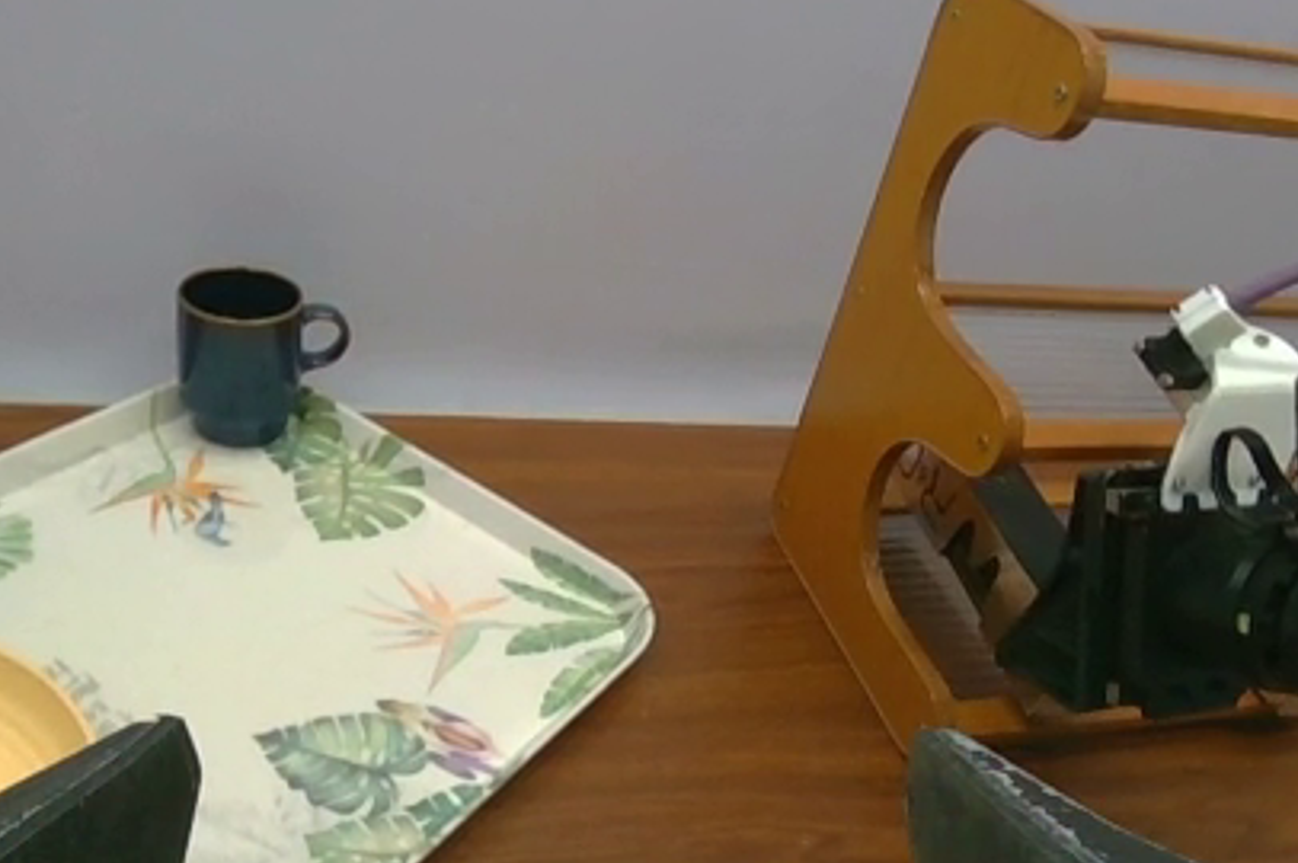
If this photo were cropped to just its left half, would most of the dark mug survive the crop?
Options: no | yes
yes
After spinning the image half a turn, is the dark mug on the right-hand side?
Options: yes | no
yes
